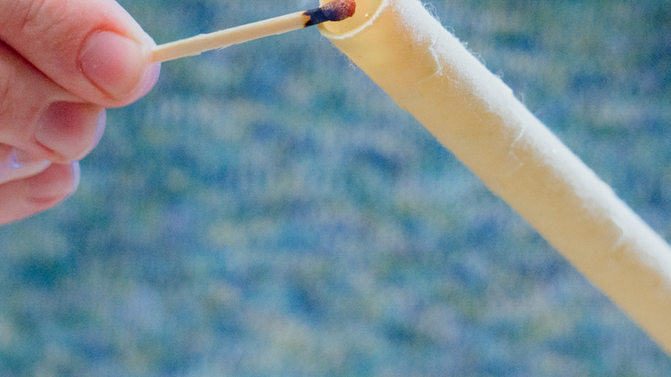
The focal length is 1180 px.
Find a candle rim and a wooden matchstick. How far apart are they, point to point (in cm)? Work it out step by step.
Candle rim: at (360, 4), depth: about 20.5 cm
Wooden matchstick: at (253, 30), depth: about 20.3 cm
Gap in the image plane: about 1.9 cm
Depth gap = 20.5 - 20.3 = 0.2 cm
Straight-line distance = sqrt(gap in the image plane^2 + depth gap^2) = sqrt(1.9^2 + 0.2^2) = 1.9 cm
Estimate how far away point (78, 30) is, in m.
0.23
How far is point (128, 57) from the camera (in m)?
0.23
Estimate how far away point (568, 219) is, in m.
0.23
